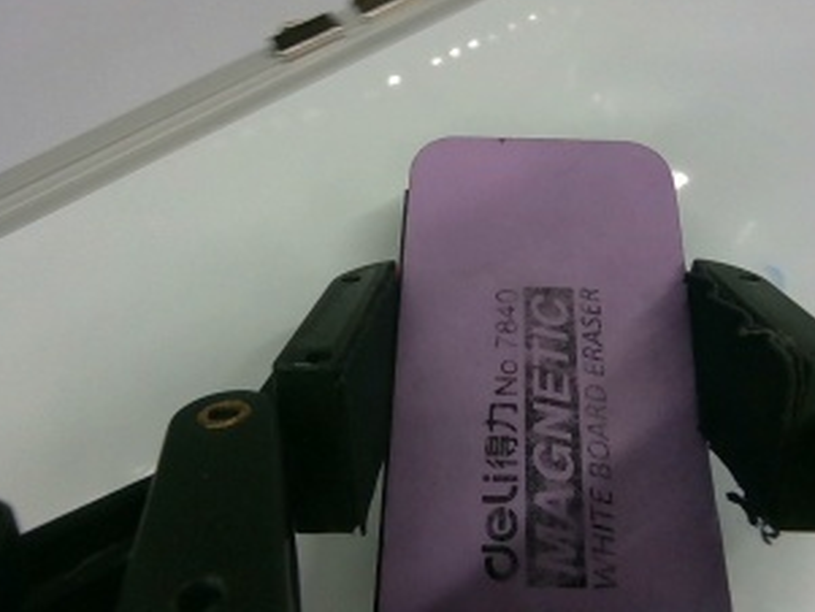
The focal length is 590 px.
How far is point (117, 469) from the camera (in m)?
0.120
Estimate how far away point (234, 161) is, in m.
0.149
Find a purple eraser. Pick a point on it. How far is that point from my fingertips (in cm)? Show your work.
Where the fingertips would meet: at (537, 326), depth ≈ 11.4 cm
Purple eraser: at (548, 499), depth ≈ 7.7 cm
Ahead = object depth − fingertip depth = 7.7 − 11.4 = -3.7 cm
Right of the fingertips ≈ -0.2 cm
Down from the fingertips ≈ 2.1 cm
Straight-line distance = √(ahead² + right² + down²) = √((-3.7)² + (-0.2)² + 2.1²) = 4.3 cm
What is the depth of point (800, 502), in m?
0.071
